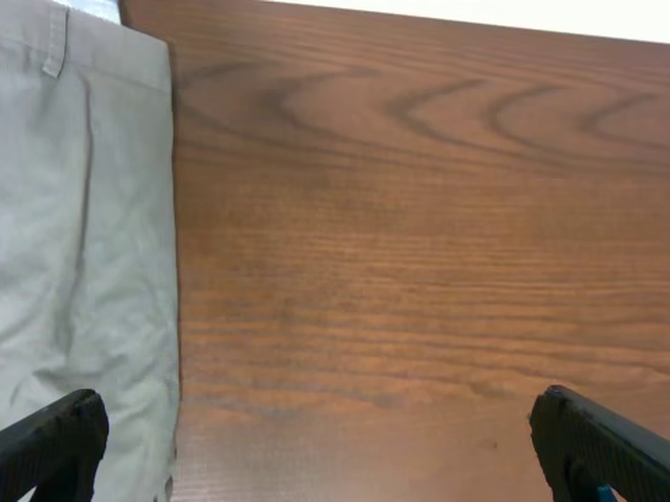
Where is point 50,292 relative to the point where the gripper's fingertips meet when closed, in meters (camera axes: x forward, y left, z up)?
(0.177, 0.171, 0.009)

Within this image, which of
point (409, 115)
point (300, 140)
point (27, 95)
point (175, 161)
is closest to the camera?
point (27, 95)

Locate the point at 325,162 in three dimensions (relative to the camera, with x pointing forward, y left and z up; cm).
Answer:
(37.9, 0.8, 7.4)

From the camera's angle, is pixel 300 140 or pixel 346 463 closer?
pixel 346 463

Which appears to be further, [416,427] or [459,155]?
[459,155]

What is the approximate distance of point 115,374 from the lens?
0.28 meters

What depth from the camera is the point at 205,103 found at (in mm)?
367

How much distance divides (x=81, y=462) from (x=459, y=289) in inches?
13.07

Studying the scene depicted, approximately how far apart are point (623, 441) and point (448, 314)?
30.6 cm

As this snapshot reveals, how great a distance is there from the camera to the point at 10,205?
0.28 meters

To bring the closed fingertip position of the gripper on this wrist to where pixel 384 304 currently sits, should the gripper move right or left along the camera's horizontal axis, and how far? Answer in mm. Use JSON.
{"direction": "right", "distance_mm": 42}

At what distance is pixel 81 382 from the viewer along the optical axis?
273mm

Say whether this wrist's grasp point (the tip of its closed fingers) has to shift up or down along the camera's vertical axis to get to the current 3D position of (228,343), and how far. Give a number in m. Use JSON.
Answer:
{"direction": "down", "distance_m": 0.033}

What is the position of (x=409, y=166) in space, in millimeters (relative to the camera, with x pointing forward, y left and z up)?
(397, -65, 73)

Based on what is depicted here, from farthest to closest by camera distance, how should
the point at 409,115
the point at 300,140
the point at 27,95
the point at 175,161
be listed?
the point at 409,115 > the point at 300,140 > the point at 175,161 > the point at 27,95

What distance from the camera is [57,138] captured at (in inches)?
11.66

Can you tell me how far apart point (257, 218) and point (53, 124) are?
0.499 feet

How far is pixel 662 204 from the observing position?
45.1 cm

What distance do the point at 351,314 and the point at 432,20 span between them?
0.30 m

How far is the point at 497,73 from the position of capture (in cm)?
44.4

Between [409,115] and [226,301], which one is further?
[409,115]

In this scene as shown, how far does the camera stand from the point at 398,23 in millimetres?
431

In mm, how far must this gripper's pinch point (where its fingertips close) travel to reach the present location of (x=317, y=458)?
254

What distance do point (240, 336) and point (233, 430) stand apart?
65 mm

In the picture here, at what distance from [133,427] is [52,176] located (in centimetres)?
17.0

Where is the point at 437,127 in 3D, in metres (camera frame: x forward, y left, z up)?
(0.413, -0.093, 0.112)

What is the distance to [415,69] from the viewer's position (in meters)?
0.42
